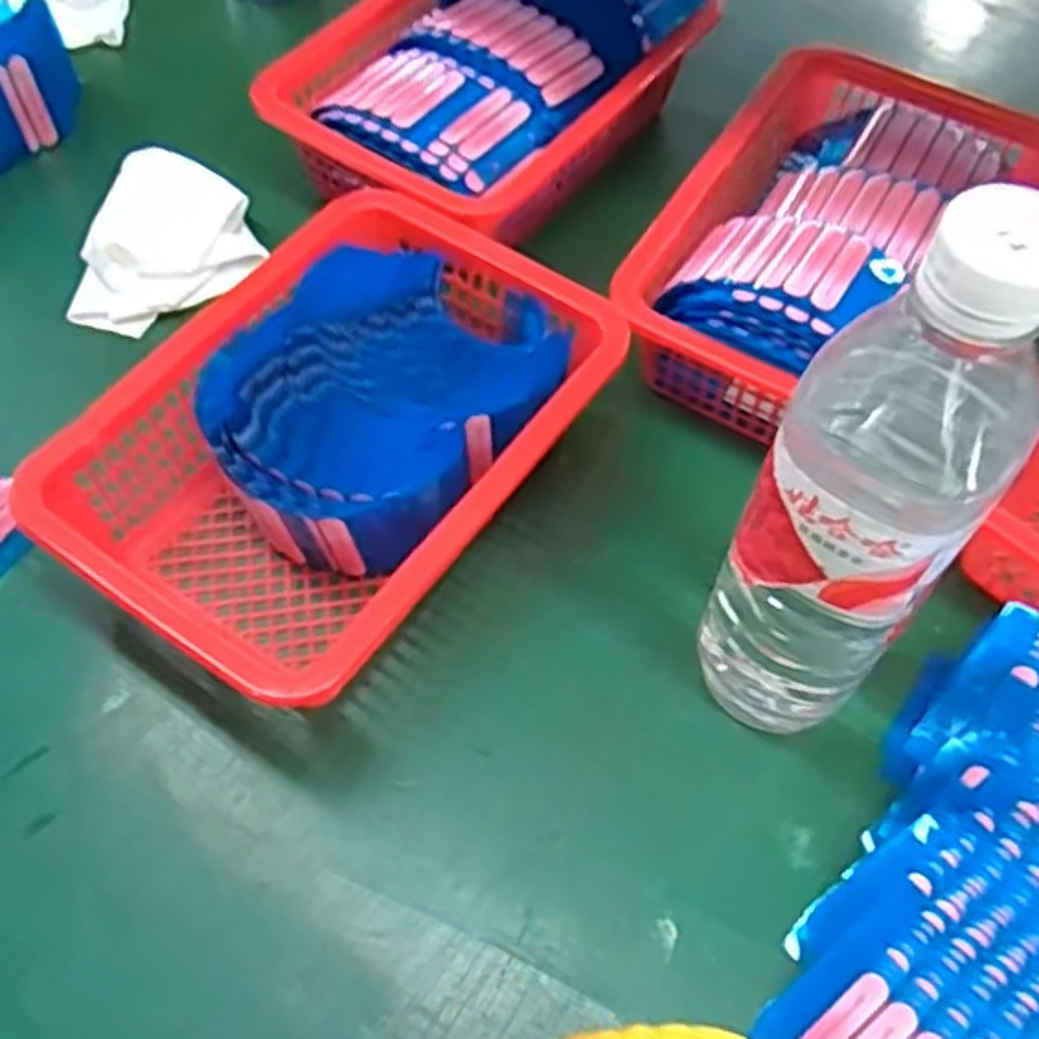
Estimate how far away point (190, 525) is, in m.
0.40
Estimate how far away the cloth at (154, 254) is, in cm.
51.9
